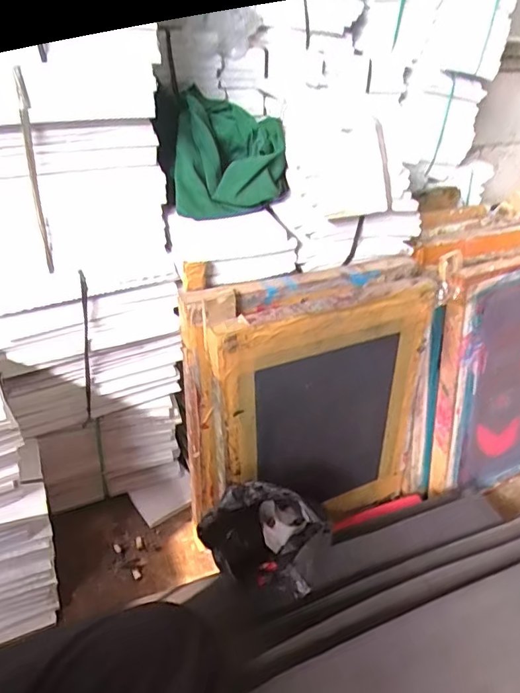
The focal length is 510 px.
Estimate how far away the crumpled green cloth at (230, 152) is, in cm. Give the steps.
Edge pixels: (194, 86), (194, 220)
Real size ≈ 20.2 cm
Size in the image = 220 − 86 = 134 px
Depth = focal length × real size ÷ size in the image = 510 × 20.2 ÷ 134 = 76.9 cm
